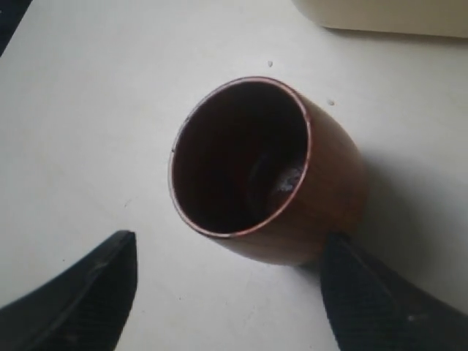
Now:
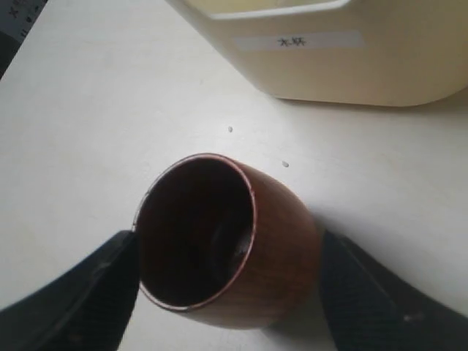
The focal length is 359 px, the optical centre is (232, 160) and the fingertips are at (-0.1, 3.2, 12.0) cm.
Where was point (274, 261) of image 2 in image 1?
[324, 195]
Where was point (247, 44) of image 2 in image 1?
out of view
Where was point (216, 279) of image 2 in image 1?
[253, 213]
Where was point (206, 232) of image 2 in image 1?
[244, 167]
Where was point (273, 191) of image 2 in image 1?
[327, 122]
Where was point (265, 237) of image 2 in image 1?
[318, 167]
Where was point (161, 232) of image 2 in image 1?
[200, 162]
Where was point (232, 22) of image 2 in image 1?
out of view
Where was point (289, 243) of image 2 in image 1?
[341, 177]
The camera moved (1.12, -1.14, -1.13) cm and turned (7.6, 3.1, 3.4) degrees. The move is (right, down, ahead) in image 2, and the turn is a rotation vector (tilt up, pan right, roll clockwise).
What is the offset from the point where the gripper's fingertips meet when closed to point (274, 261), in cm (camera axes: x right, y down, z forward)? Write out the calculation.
Same point in image 1: (324, 195)
Lens distortion: small
Corrected for the turn = (324, 195) rotated by (-7.6, -3.1, -3.4) degrees = (309, 238)
Parallax in x = 309 - 274 = 35 px
Pixels from centre = 309 - 232 = 77 px
Depth = (focal length · move right - pixels from centre · move ahead) / parallax = (359 · 1.12 - 77 · (-1.13)) / 35 = (402.08 - (-87.01)) / 35 = 489.09 / 35 = 14.0 cm
Right of the camera = (x - centre x) · depth / focal length = (274 - 232) · 14.0 / 359 = 1.6 cm
Down from the camera = (y - centre y) · depth / focal length = (261 - 160) · 14.0 / 359 = 3.9 cm
From the fingertips = (right, down, depth) - fingertips = (1.6, 3.9, 14.0) - (-0.1, 3.2, 12.0) = (1.7, 0.7, 2.0) cm
Between the fingers? no
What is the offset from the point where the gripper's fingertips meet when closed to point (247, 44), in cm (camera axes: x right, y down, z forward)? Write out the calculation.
Same point in image 1: out of view, so can't triangulate
Depth ≈ 18.4 cm
Right of the camera = (x - centre x) · depth / focal length = (247 - 232) · 18.4 / 359 = 0.8 cm
Down from the camera = (y - centre y) · depth / focal length = (44 - 160) · 18.4 / 359 = -5.9 cm
From the fingertips = (right, down, depth) - fingertips = (0.8, -5.9, 18.4) - (-0.1, 3.2, 12.0) = (0.9, -9.1, 6.4) cm
Between the fingers? no
